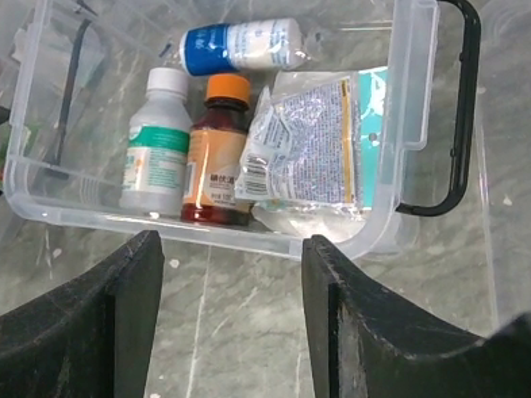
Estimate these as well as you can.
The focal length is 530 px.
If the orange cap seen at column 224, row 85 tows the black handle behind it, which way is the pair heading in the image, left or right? left
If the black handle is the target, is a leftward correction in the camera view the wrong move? yes
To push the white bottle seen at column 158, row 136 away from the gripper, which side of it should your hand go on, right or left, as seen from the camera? right
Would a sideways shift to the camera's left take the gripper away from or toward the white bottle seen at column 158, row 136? toward
